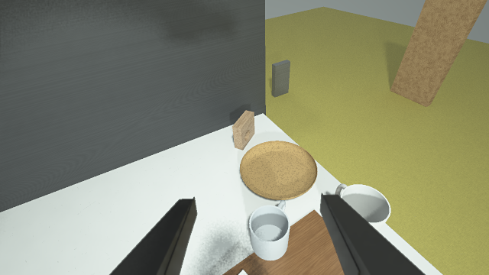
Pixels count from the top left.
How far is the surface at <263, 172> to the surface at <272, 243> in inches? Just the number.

9.4

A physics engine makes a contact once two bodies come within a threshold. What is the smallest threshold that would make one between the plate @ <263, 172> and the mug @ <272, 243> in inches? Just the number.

1.0

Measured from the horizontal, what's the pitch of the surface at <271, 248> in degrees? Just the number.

90

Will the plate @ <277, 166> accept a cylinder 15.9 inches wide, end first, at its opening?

no

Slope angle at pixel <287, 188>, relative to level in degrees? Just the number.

0

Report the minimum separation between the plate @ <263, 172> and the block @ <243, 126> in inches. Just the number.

1.2

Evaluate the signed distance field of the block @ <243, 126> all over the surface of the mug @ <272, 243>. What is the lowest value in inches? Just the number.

9.3

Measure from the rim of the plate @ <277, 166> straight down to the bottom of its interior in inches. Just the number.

0.8

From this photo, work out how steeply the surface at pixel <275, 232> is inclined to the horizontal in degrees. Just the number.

0

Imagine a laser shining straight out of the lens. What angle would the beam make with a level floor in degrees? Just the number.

41

